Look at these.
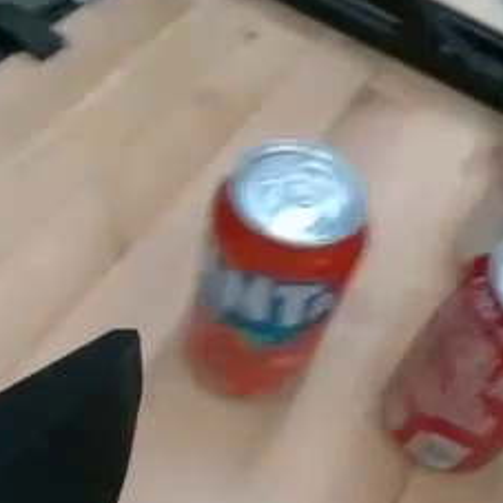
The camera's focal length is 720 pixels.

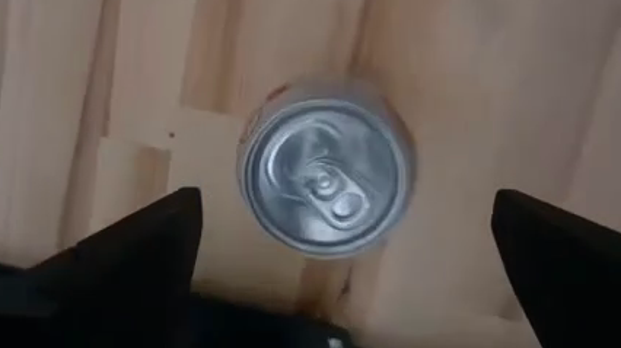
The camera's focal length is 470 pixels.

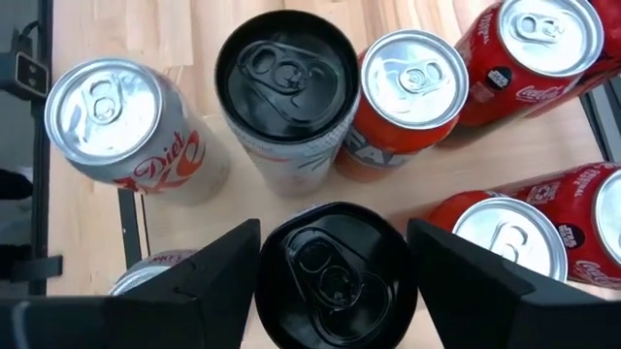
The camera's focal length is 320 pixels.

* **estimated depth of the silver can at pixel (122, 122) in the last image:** 5.8 in.
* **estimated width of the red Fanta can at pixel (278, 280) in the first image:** 2.2 in.
